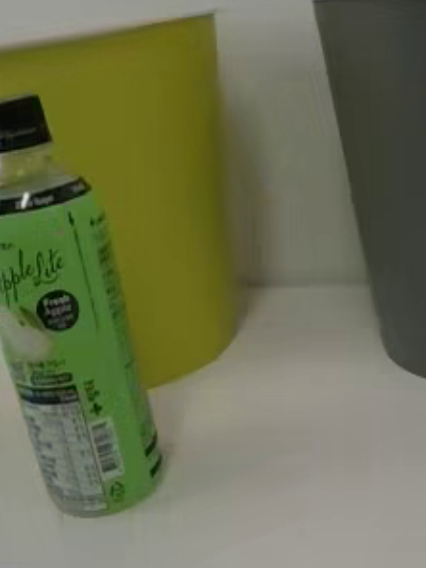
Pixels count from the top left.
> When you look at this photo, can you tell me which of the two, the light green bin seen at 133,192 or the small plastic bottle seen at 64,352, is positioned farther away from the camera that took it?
The light green bin.
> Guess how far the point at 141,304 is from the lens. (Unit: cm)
Approx. 49.1 centimetres.
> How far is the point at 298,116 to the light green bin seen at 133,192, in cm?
Approx. 18.3 centimetres.
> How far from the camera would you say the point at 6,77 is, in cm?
Approx. 41.9 centimetres.
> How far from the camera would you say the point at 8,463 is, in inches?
Approx. 17.9 inches.
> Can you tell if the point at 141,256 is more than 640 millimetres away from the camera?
No.
